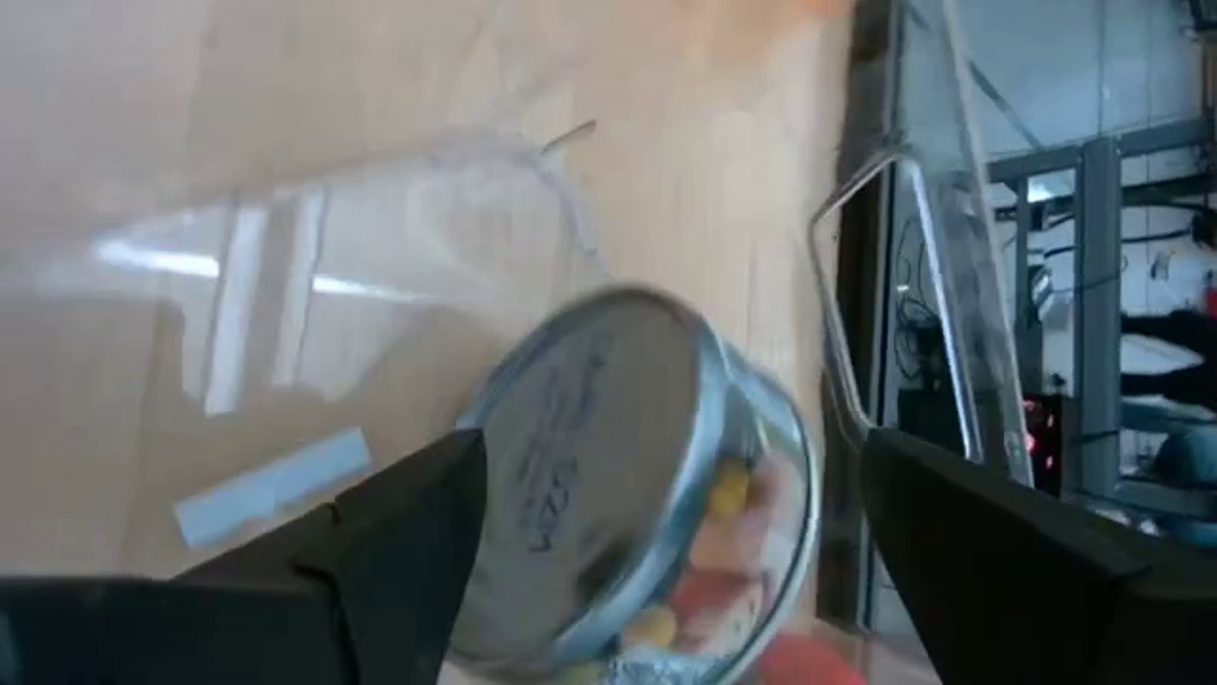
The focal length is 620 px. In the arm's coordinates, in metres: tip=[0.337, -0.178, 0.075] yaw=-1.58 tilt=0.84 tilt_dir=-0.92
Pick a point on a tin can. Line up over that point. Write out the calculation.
Tin can: at (653, 505)
Where the gripper would land: (672, 450)
Gap right in the image ≈ -0.014 m
Gap up in the image ≈ -0.007 m
Image right, in the arm's axes = (cos(yaw), sin(yaw)) = (cos(-1.58), sin(-1.58)) = (-0.009, -1.000)
Image up, in the arm's axes = (-sin(yaw), cos(yaw)) = (1.000, -0.009)
Move = gap right * image right + gap up * image up = -0.014 * (-0.009, -1.000) + (-0.007) * (1.000, -0.009) = (-0.007, 0.014) m
New position = tip + move = (0.337, -0.178) + (-0.007, 0.014) = (0.330, -0.164) m
Distance to move = sqrt((-0.007)^2 + 0.014^2) = 0.016 m
Lined up to begin with (within 0.02 m)? 0.016 < 0.02, so yes
